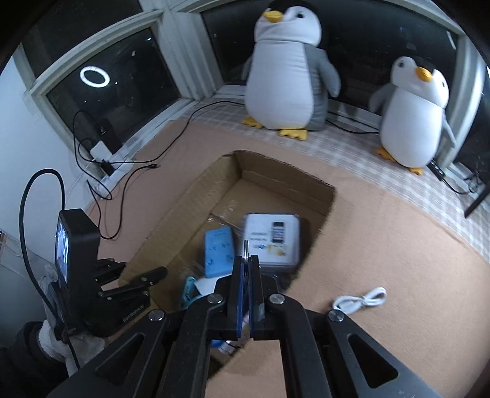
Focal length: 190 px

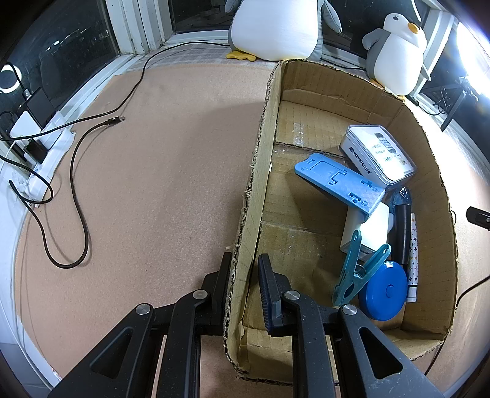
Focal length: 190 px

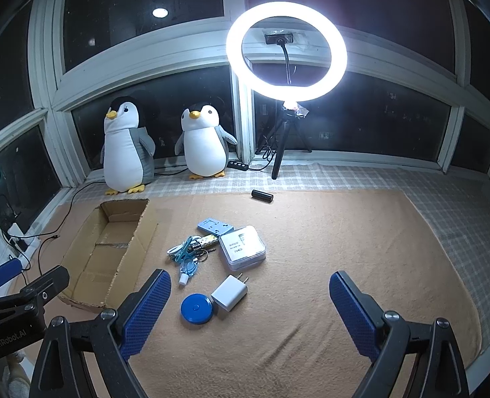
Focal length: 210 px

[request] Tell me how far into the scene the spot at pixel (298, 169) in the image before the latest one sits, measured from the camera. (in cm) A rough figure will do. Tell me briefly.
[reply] Looks like 15 cm.
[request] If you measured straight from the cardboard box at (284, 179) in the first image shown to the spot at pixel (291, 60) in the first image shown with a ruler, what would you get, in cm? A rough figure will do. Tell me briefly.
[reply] 22 cm
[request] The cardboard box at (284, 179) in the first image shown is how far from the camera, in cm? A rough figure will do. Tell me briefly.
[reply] Estimated at 25 cm.
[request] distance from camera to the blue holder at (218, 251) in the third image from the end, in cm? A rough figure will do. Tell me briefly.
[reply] Depth: 23 cm.
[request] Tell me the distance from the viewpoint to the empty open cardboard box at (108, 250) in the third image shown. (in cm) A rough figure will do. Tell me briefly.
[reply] Roughly 38 cm from the viewpoint.
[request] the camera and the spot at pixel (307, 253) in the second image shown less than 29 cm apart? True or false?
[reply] true
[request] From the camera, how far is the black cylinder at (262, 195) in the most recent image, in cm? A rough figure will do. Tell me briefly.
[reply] Estimated at 49 cm.
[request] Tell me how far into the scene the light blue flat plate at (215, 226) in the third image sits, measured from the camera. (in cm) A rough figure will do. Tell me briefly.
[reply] The light blue flat plate at (215, 226) in the third image sits about 41 cm away.
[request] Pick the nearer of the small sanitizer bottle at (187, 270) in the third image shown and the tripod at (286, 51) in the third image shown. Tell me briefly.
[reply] Pretty sure it's the small sanitizer bottle.
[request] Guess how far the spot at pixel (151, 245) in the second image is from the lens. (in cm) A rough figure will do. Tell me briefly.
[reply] Around 14 cm.
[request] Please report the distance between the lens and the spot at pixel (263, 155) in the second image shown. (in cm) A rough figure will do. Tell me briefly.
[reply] It's 12 cm away.
